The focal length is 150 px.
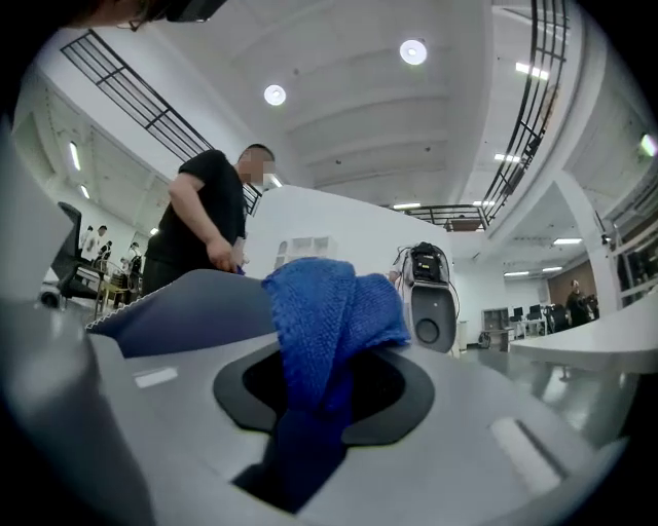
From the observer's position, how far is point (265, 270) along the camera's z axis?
2.751 m

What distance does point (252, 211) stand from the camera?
12.399 ft

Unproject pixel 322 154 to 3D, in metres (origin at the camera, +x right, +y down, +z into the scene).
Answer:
(-0.250, -3.772, 5.041)

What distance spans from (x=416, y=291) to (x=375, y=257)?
3.870 ft

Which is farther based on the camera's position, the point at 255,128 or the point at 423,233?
the point at 255,128

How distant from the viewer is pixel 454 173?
12.727 feet

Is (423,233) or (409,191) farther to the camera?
(409,191)

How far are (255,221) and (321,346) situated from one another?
397.7 centimetres

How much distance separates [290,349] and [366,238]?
2.306 metres

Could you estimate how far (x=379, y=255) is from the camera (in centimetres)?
212.5

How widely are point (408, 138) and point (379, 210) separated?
3733mm

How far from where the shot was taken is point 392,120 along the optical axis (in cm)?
348.3

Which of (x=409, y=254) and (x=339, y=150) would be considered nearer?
(x=409, y=254)

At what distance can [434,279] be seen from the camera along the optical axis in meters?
0.994

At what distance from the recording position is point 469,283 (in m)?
3.405

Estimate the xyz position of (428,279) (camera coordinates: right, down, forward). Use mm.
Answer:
(712, 158, 1002)

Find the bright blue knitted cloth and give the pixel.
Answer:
(327,309)

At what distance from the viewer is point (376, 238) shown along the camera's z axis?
2.224 meters
